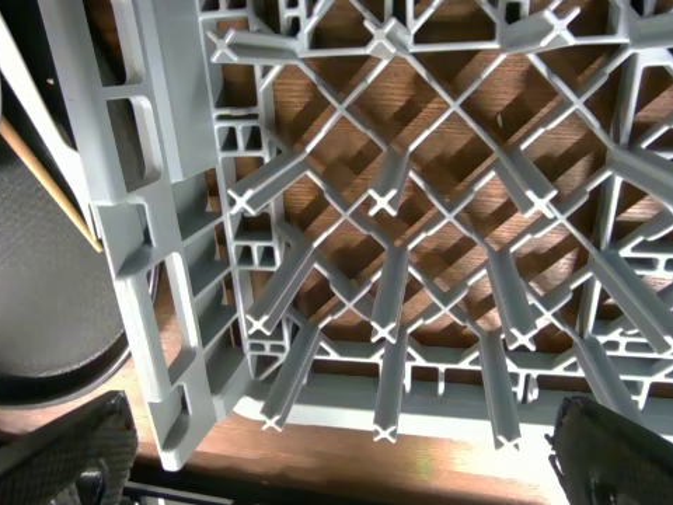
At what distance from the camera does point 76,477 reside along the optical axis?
7.7 cm

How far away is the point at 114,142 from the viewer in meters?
0.176

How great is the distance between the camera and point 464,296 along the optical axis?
0.887 feet

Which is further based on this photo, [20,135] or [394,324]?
[20,135]

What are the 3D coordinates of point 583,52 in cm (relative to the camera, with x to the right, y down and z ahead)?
(11.5, -9.3, 20.7)

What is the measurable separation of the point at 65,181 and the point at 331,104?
18.0 cm

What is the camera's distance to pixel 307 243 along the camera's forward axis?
26.1 cm

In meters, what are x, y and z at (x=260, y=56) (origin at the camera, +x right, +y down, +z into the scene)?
(-0.029, -0.075, 0.175)

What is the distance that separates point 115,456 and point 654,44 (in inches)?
8.79

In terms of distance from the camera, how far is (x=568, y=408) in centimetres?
9.1

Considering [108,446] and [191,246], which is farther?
[191,246]

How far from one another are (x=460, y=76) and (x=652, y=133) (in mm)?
92

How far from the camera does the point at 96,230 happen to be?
0.302 m

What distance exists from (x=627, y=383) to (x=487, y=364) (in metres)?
0.092

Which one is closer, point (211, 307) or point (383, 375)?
point (383, 375)

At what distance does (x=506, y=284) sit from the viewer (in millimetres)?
206

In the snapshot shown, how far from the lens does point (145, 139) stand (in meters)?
0.203
